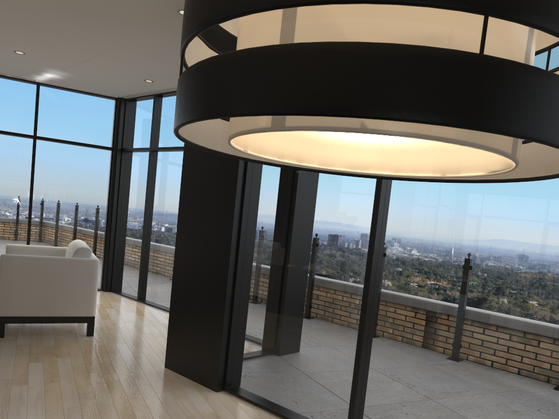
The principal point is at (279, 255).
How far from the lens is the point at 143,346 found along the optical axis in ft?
14.6

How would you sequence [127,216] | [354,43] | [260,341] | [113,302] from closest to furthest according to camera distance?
[354,43] → [260,341] → [113,302] → [127,216]

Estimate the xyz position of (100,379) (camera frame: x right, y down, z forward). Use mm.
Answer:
(-1319, 911, 3545)

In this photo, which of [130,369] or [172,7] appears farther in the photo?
[130,369]

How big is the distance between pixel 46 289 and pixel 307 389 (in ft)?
8.82

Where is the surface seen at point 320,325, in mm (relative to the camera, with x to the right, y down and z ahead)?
(258, 443, 3057)

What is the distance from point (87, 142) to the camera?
6674 mm

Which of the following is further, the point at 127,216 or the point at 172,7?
the point at 127,216

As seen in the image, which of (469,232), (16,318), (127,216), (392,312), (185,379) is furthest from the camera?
(127,216)

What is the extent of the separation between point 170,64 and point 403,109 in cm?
494

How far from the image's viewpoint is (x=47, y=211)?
6555 millimetres

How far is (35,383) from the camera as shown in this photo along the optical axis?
3338mm

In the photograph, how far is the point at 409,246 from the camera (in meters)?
2.66

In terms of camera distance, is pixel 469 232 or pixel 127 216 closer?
pixel 469 232

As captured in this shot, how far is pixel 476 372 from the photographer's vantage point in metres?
2.41

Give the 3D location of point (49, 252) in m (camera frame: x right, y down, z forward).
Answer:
(-2.48, -0.04, 5.20)

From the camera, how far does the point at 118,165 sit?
677cm

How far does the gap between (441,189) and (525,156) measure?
6.11 feet

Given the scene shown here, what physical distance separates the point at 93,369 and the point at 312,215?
2106 mm

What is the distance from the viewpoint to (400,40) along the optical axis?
48 cm

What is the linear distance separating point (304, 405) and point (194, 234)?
152cm

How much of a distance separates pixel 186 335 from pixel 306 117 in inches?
135

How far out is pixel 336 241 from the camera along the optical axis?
2.98 m
